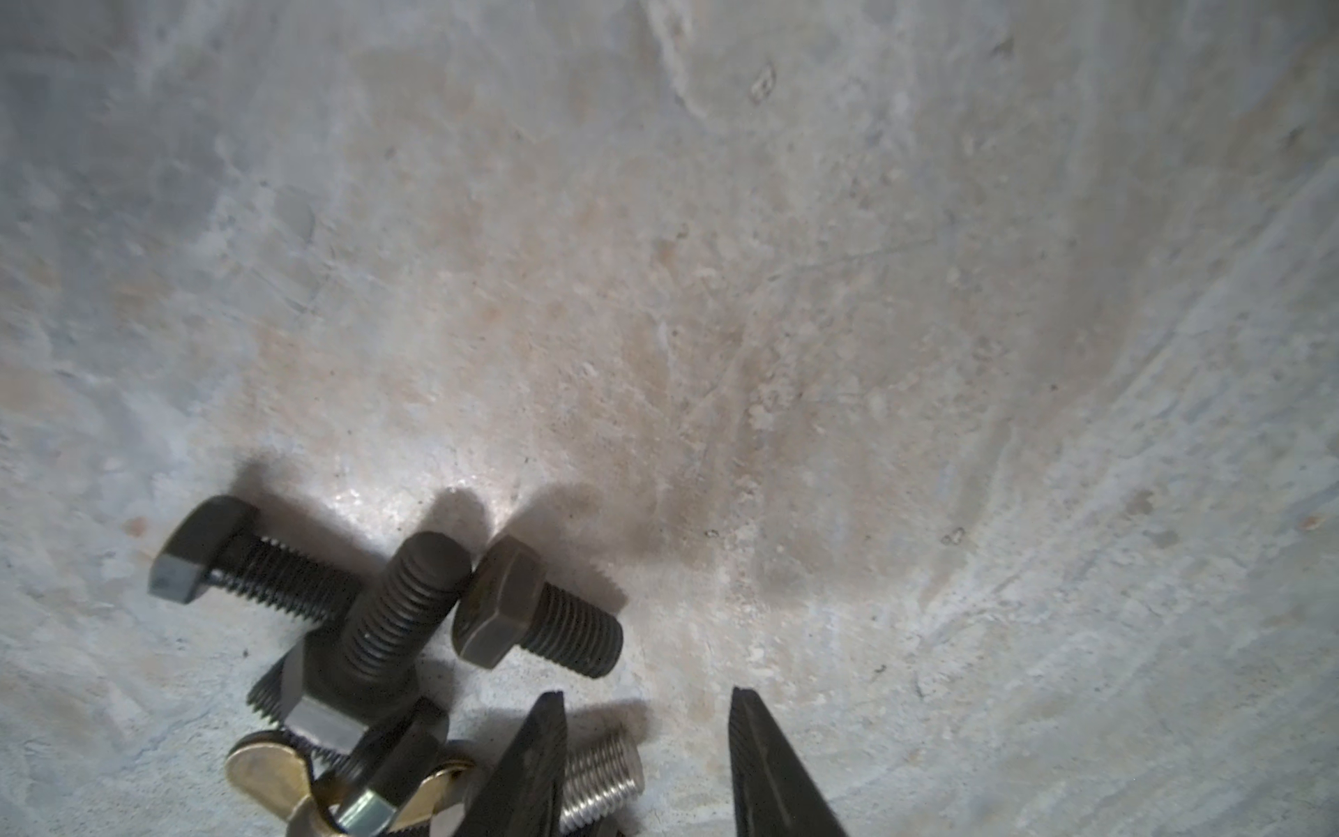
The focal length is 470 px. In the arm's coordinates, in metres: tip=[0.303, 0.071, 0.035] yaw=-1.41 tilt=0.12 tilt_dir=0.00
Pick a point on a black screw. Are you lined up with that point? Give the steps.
Black screw: pixel (535, 615)
Where the gripper would land: (638, 637)
Gap right in the image ≈ -0.021 m
Gap up in the image ≈ 0.018 m
Image right, in the arm's axes = (cos(yaw), sin(yaw)) = (cos(-1.41), sin(-1.41)) = (0.160, -0.987)
Image up, in the arm's axes = (-sin(yaw), cos(yaw)) = (0.987, 0.160)
Move = gap right · image right + gap up · image up = -0.021 · (0.160, -0.987) + 0.018 · (0.987, 0.160) = (0.014, 0.024) m
Goal = tip + move = (0.303, 0.071) + (0.014, 0.024) = (0.317, 0.095) m
Distance to move = √(0.014² + 0.024²) = 0.028 m
Lined up (within 0.02 m)? 0.028 ≥ 0.02, so no
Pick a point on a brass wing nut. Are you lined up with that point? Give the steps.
Brass wing nut: pixel (291, 782)
Where the gripper would land: (638, 637)
Gap right in the image ≈ -0.084 m
Gap up in the image ≈ -0.029 m
Image right, in the arm's axes = (cos(yaw), sin(yaw)) = (cos(-1.41), sin(-1.41)) = (0.160, -0.987)
Image up, in the arm's axes = (-sin(yaw), cos(yaw)) = (0.987, 0.160)
Move = gap right · image right + gap up · image up = -0.084 · (0.160, -0.987) + (-0.029) · (0.987, 0.160) = (-0.042, 0.078) m
Goal = tip + move = (0.303, 0.071) + (-0.042, 0.078) = (0.261, 0.149) m
Distance to move = √((-0.042)² + 0.078²) = 0.089 m
Lined up (within 0.02 m)? 0.089 ≥ 0.02, so no
